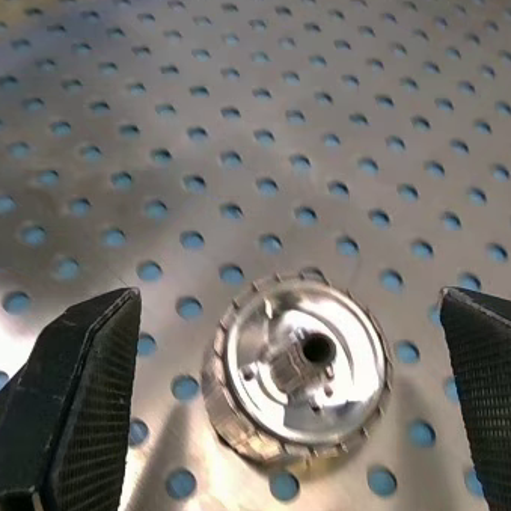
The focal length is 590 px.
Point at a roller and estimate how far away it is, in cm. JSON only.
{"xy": [299, 367], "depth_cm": 11.0}
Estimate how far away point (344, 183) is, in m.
0.177
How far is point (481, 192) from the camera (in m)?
0.177
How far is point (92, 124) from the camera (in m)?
0.186
